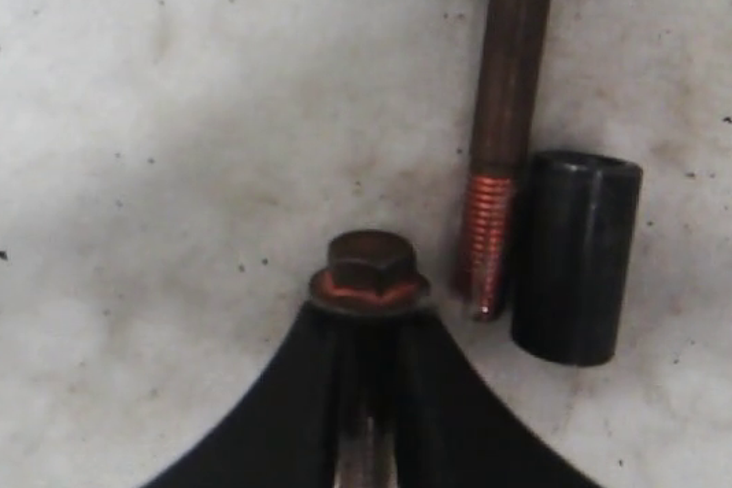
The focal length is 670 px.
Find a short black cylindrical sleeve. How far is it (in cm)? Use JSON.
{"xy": [576, 258], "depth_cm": 11.1}
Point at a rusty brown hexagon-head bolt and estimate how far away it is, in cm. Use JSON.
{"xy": [370, 273], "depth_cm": 11.0}
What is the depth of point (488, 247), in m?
0.116
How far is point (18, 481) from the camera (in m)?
0.123
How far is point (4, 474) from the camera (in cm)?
12.3
